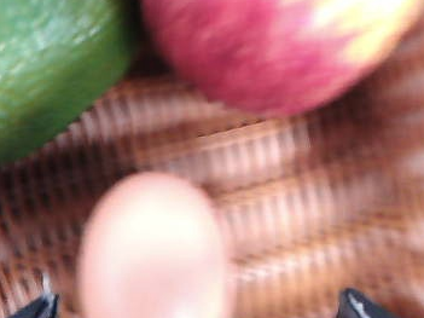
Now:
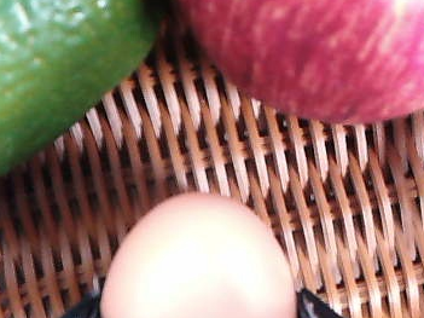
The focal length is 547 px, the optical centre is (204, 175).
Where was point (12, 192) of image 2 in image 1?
[26, 179]
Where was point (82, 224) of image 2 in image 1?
[79, 204]
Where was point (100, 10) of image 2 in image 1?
[92, 36]
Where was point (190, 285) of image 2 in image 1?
[159, 231]
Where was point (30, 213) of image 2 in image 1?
[39, 195]
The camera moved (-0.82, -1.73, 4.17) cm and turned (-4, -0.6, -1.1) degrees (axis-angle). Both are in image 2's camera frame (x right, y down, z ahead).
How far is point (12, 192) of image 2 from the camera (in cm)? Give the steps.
Same point in image 1: (26, 179)
Lens distortion: small
With the camera's turn undone = (26, 179) rotated by (4, 0.6, 1.1) degrees = (32, 137)
Shift in y = 137 − 192 = -55 px
Pixels from centre = 137 − 175 = -38 px
Depth = (focal length × move down − pixels from centre × move ahead) ÷ shift = (547 × (-1.73) − (-38) × 4.17) ÷ (-55) = (-946.31 − (-158.46)) ÷ (-55) = -787.85 ÷ (-55) = 14.3 cm
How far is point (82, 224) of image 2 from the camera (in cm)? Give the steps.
Same point in image 1: (79, 204)
Lens distortion: small
With the camera's turn undone = (79, 204) rotated by (4, 0.6, 1.1) degrees = (85, 163)
Shift in y = 163 − 224 = -61 px
Pixels from centre = 163 − 175 = -12 px
Depth = (focal length × move down − pixels from centre × move ahead) ÷ shift = (547 × (-1.73) − (-12) × 4.17) ÷ (-61) = (-946.31 − (-50.04)) ÷ (-61) = -896.27 ÷ (-61) = 14.7 cm
